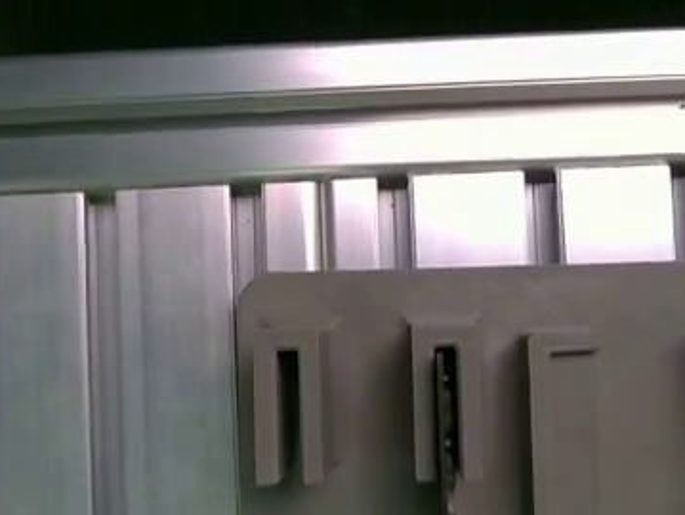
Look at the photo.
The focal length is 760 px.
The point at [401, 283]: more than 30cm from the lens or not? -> no
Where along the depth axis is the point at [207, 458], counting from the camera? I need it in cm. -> 20.0cm
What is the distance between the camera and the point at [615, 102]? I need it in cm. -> 20.1cm
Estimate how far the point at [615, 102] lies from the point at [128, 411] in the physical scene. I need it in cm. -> 15.4cm
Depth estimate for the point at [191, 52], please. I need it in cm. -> 20.8cm
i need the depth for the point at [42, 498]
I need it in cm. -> 20.3cm
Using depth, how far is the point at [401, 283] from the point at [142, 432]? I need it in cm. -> 7.9cm
